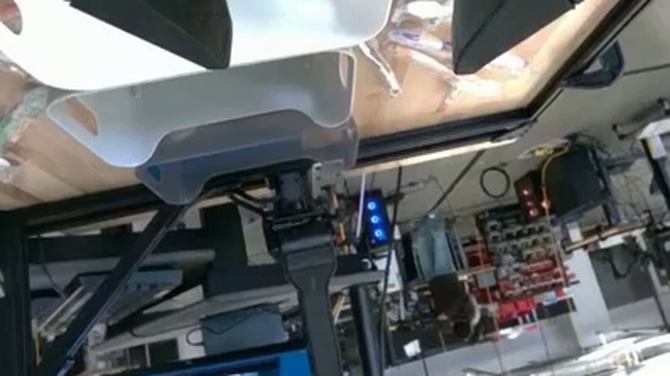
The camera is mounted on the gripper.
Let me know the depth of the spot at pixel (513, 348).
4729 millimetres.
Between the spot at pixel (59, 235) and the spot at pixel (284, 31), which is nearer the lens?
The spot at pixel (284, 31).
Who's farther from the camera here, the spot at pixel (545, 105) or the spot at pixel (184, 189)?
The spot at pixel (545, 105).
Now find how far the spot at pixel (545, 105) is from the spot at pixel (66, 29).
588 millimetres.
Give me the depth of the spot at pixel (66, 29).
309 millimetres.
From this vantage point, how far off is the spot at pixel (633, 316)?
4536 millimetres.
